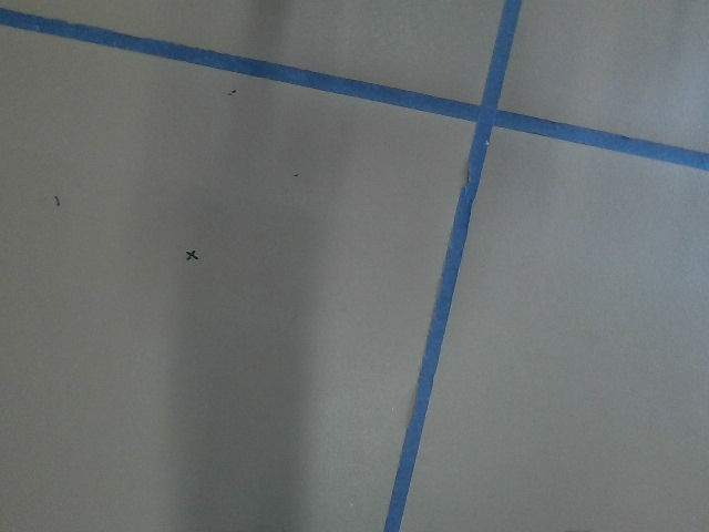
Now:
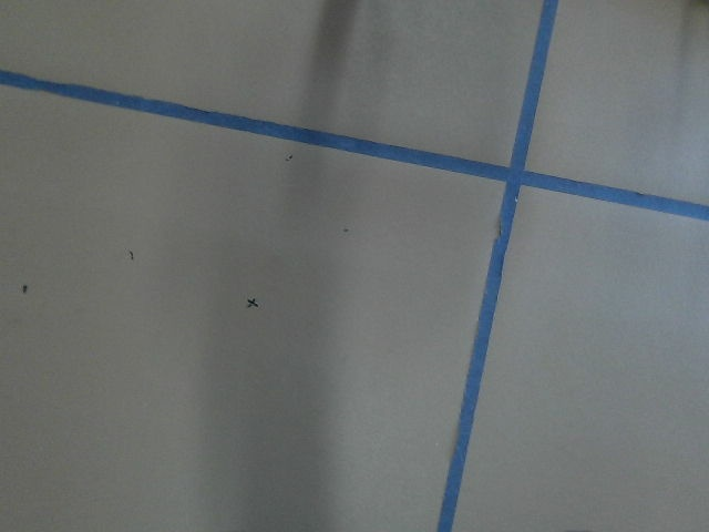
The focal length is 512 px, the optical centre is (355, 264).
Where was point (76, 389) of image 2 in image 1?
[5, 347]
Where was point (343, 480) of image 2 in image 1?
[293, 446]
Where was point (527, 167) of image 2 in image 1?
[501, 106]
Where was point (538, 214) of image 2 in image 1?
[511, 160]
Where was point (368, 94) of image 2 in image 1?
[321, 19]
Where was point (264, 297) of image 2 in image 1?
[205, 249]
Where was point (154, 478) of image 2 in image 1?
[91, 441]
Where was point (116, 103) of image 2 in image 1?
[37, 28]
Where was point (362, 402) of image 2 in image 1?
[314, 365]
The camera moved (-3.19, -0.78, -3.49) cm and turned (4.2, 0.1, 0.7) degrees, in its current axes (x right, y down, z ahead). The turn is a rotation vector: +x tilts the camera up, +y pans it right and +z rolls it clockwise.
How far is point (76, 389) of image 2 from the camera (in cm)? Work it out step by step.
Same point in image 1: (5, 347)
Lens distortion: small
Corrected for the turn = (5, 347) rotated by (-4.2, -0.1, -0.7) degrees = (0, 391)
Parallax in x = 0 - 76 = -76 px
Pixels from centre = 0 - 355 = -355 px
Depth = (focal length × move right - pixels from centre × move ahead) / parallax = (512 × (-3.19) - (-355) × (-3.49)) / (-76) = (-1633.28 - 1238.95) / (-76) = -2872.23 / (-76) = 37.8 cm
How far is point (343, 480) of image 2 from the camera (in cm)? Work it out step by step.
Same point in image 1: (293, 446)
Lens distortion: small
Corrected for the turn = (293, 446) rotated by (-4.2, -0.1, -0.7) degrees = (293, 490)
Parallax in x = 293 - 343 = -50 px
Pixels from centre = 293 - 355 = -62 px
Depth = (focal length × move right - pixels from centre × move ahead) / parallax = (512 × (-3.19) - (-62) × (-3.49)) / (-50) = (-1633.28 - 216.38) / (-50) = -1849.66 / (-50) = 37.0 cm
